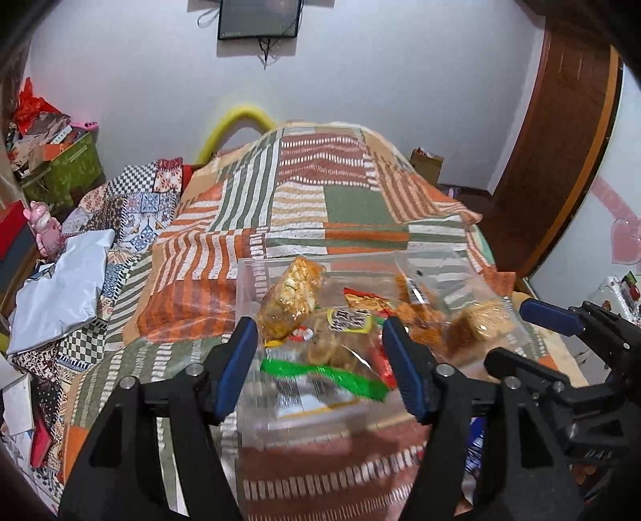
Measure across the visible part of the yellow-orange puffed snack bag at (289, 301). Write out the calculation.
Real size ~ 3.7 cm
Opposite edges: (271, 286), (308, 317)
Size in the image = sqrt((308 - 271)**2 + (317 - 286)**2) = 48 px
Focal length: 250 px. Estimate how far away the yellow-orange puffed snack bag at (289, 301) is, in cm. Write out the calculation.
Depth = focal length * real size / size in the image = 250 * 3.7 / 48 = 19.3 cm
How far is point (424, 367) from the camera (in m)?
0.08
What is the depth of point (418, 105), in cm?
127.1
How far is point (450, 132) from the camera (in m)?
1.44
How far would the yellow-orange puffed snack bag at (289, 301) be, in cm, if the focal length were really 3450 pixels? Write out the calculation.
Depth = focal length * real size / size in the image = 3450 * 3.7 / 48 = 265.9 cm
